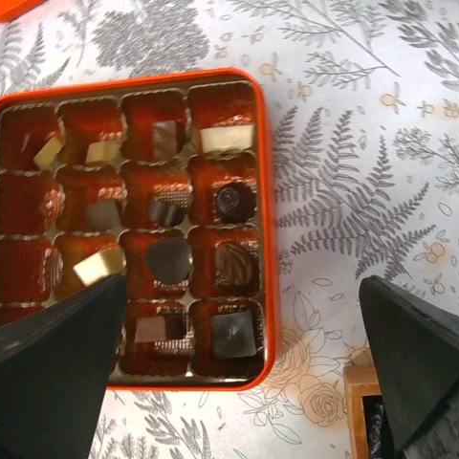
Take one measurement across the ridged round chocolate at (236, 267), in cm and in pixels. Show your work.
Physical size: about 2.7 cm
Endpoints: (236, 243), (236, 285)
Size in pixels = 285 - 243 = 42 px
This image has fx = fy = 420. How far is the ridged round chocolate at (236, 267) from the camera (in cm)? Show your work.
Distance = focal length * physical size / size in pixels = 420 * 2.7 / 42 = 27.0 cm
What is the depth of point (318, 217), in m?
0.282
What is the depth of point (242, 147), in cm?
27.2
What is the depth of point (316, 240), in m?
0.280
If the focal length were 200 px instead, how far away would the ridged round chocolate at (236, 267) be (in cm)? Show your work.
Distance = focal length * physical size / size in pixels = 200 * 2.7 / 42 = 12.9 cm
